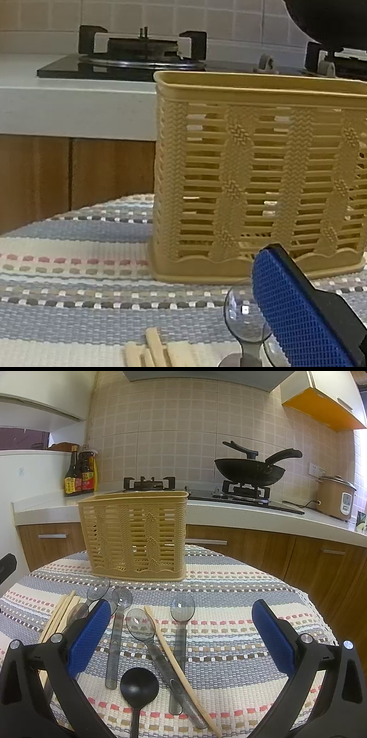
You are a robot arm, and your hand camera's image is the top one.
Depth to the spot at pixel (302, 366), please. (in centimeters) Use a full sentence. The depth of the spot at pixel (302, 366) is 9.0 cm.
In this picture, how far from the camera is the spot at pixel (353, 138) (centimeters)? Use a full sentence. The distance from the camera to the spot at pixel (353, 138) is 28.4 cm.
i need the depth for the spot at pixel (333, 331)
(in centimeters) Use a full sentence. From the viewpoint of this photo, the spot at pixel (333, 331) is 8.2 cm away.
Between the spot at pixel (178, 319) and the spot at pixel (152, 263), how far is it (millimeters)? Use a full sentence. The straight-line distance between the spot at pixel (152, 263) and the spot at pixel (178, 319) is 59 mm.
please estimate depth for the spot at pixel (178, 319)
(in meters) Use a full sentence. Relative to the camera, the spot at pixel (178, 319) sits at a depth of 0.271 m.
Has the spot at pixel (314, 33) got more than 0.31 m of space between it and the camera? Yes
